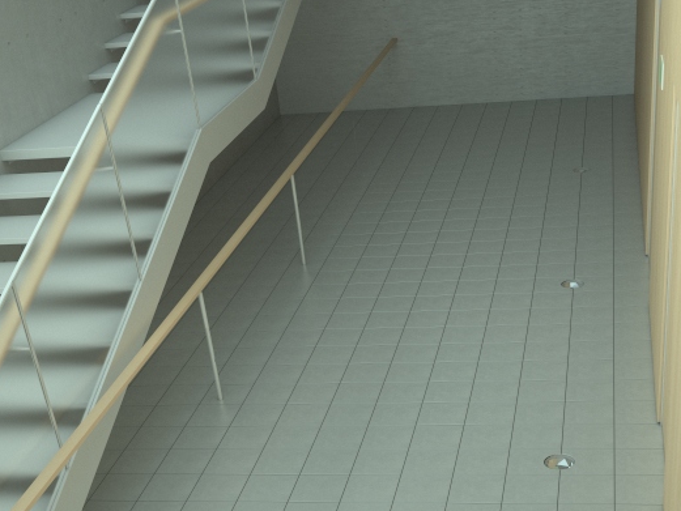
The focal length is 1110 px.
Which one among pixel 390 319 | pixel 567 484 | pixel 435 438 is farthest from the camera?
pixel 390 319

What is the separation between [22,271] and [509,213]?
21.0 feet

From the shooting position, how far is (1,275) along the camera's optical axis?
757cm

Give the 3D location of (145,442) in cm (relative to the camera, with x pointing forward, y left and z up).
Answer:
(753, 132, -125)

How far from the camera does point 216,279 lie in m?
10.4

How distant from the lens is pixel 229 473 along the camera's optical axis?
6990 millimetres

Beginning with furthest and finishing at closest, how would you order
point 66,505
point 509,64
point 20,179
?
1. point 509,64
2. point 20,179
3. point 66,505

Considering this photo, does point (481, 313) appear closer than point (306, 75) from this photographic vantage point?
Yes

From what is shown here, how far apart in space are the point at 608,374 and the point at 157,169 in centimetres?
329

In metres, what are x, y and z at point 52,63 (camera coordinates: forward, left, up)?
(9.71, 2.28, 1.44)

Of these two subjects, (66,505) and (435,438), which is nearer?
(66,505)

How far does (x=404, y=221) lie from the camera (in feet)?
37.2

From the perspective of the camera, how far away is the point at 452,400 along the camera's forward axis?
761cm

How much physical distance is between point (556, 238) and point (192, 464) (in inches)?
182

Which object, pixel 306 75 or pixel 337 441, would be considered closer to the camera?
pixel 337 441

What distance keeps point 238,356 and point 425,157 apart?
5362 mm

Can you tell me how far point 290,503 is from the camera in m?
6.56

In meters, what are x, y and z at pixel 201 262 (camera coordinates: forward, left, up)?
(10.88, 1.30, -0.09)

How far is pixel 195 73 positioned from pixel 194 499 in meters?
3.12

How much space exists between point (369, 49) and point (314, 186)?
11.4 ft

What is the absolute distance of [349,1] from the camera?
1555 cm

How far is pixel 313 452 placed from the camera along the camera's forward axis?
713cm

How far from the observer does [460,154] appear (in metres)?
13.4
